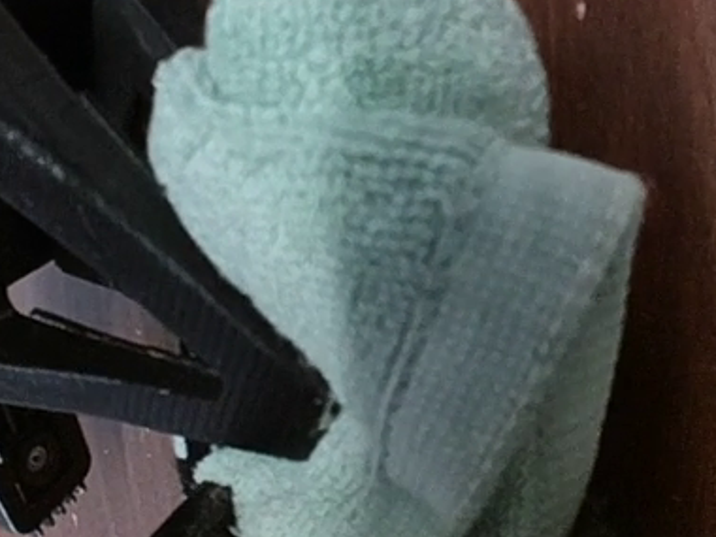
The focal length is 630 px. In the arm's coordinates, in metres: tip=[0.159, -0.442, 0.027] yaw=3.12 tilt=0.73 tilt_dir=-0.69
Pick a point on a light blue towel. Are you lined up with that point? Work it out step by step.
Light blue towel: pixel (347, 147)
Spot straight below the gripper: (401, 504)
Gap right in the picture ≈ 0.013 m (as if seen from straight overhead; perspective puts the point's pixel left of the landing spot)
Gap up in the picture ≈ 0.055 m
Picture right, in the arm's axes = (cos(yaw), sin(yaw)) = (cos(3.12), sin(3.12)) = (-1.000, 0.022)
Picture up, in the arm's axes = (-sin(yaw), cos(yaw)) = (-0.022, -1.000)
Move = gap right × picture right + gap up × picture up = 0.013 × (-1.000, 0.022) + 0.055 × (-0.022, -1.000) = (-0.014, -0.055) m
New position = tip + move = (0.159, -0.442) + (-0.014, -0.055) = (0.145, -0.497) m
Length of the move = √((-0.014)² + (-0.055)²) = 0.057 m
Lined up (within 0.02 m)? 0.057 ≥ 0.02, so no
